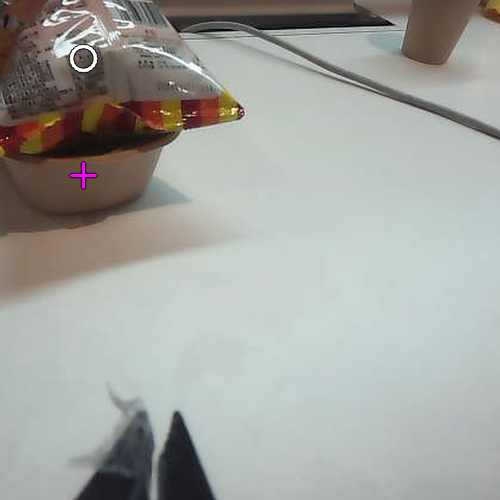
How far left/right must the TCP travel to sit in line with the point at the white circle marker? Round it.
6 centimetres left.
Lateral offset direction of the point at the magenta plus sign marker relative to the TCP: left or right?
Left.
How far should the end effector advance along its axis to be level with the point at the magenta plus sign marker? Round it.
20 centimetres.
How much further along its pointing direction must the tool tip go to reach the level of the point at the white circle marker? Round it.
21 centimetres.
